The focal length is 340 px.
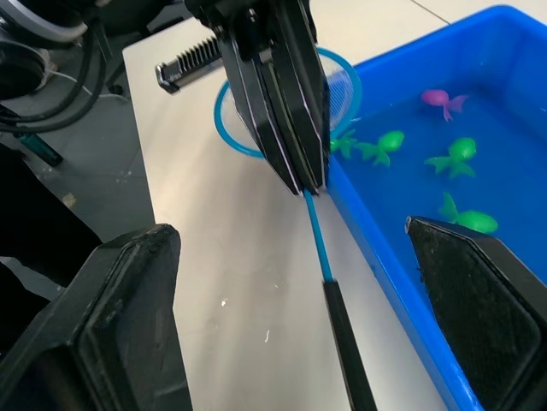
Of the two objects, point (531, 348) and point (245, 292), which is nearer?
point (531, 348)

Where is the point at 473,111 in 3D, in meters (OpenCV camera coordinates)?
(0.178, -0.081, 0.294)

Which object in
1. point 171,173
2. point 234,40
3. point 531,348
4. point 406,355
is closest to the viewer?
point 531,348

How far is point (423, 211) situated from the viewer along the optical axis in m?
0.26

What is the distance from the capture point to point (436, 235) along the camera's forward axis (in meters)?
0.08

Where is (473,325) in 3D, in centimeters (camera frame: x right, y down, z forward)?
(4.3, 2.6, 7.1)

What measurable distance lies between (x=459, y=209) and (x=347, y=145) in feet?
0.35

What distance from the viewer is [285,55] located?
12.6 cm

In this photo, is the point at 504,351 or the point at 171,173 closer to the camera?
the point at 504,351

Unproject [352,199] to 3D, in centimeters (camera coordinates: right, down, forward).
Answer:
(5.0, -0.3, 21.3)

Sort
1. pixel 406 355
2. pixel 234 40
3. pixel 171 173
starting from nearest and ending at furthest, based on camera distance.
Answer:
1. pixel 234 40
2. pixel 406 355
3. pixel 171 173

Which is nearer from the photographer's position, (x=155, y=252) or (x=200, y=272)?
(x=155, y=252)

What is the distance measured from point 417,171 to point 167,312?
0.24 meters

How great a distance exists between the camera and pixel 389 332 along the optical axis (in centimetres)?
22.4

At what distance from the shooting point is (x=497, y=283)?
62 mm

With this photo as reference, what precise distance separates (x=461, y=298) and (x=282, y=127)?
0.266ft

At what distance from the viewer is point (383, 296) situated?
9.36 inches

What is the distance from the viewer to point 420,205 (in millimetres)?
258

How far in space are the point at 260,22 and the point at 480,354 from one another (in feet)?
0.42

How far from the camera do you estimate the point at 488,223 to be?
23.6 centimetres

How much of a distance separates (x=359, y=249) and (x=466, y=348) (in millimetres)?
189

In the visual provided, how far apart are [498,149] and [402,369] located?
188 millimetres

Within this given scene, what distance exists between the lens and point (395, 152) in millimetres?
289
